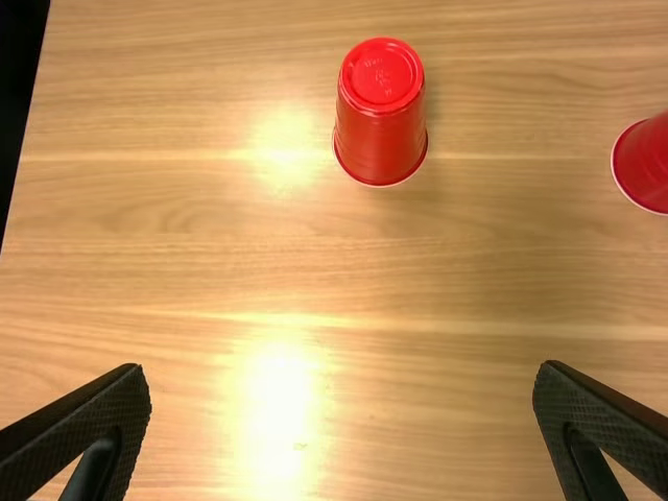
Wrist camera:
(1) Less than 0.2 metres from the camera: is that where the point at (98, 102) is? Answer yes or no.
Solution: no
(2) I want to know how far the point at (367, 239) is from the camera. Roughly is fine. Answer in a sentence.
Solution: The distance between the lens and the point at (367, 239) is 0.39 metres.
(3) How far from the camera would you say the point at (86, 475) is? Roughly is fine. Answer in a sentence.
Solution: Measured from the camera, the point at (86, 475) is 0.06 metres away.
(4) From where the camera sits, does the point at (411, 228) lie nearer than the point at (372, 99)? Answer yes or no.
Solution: no
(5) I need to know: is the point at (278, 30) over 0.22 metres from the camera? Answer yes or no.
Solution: yes
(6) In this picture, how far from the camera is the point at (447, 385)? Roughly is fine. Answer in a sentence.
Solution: The distance from the camera to the point at (447, 385) is 0.36 metres.
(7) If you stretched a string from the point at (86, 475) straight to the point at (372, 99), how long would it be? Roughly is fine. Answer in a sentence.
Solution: Between the point at (86, 475) and the point at (372, 99), the distance is 0.28 metres.
